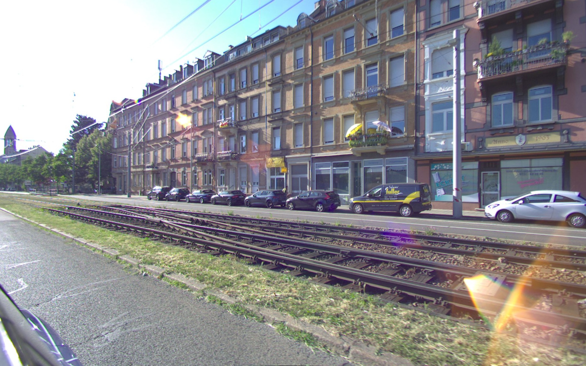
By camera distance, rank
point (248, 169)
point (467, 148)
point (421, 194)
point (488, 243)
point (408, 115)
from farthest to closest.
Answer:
1. point (248, 169)
2. point (408, 115)
3. point (467, 148)
4. point (421, 194)
5. point (488, 243)

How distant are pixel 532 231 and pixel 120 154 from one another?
62.3 m

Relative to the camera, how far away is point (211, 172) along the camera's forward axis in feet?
123

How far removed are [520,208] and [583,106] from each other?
23.0ft

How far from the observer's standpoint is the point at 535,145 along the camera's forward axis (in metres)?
16.8

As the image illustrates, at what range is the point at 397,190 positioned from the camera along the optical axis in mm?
17230

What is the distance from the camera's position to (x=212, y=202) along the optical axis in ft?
96.6

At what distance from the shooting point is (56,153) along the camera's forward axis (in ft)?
221

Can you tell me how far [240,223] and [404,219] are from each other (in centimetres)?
837

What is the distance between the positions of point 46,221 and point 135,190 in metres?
43.6

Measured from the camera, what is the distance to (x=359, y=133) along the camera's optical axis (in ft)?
74.7

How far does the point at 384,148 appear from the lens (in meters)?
22.3

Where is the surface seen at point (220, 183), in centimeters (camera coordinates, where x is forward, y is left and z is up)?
(3686, 819, -22)

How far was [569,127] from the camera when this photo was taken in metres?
15.9

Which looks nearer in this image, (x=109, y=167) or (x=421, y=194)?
(x=421, y=194)

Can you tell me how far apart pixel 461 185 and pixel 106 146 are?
6720 centimetres

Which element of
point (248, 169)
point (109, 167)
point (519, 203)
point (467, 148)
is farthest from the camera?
point (109, 167)

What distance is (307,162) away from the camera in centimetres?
2740

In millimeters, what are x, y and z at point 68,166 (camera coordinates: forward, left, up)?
(67332, 48549, 3422)

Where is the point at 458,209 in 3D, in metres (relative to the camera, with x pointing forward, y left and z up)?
(19.25, -10.74, -1.70)

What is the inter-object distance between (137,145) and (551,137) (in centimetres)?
5336

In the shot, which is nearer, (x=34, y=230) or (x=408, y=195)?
(x=34, y=230)

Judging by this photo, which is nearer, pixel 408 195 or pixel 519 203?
pixel 519 203
